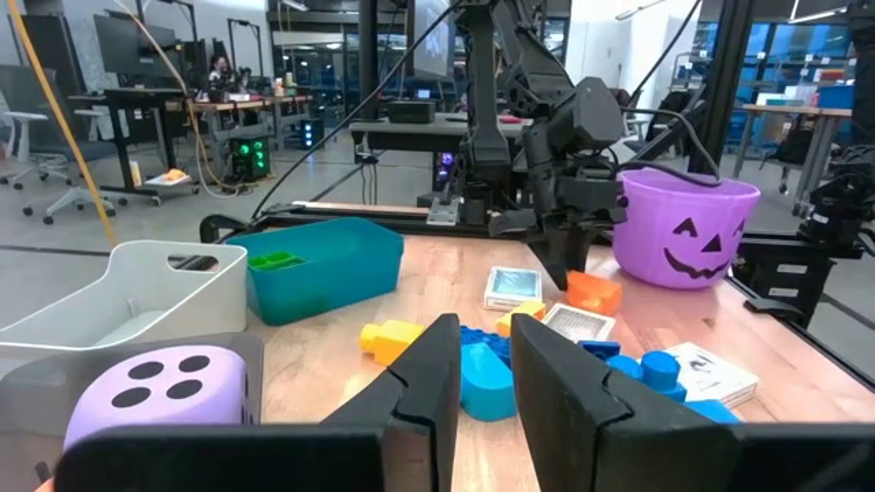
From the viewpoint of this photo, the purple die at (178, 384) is 244 millimetres away.
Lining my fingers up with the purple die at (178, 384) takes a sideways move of 157 millimetres left.
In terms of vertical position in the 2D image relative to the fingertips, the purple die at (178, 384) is further down.
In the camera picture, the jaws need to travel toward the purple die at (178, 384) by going down.
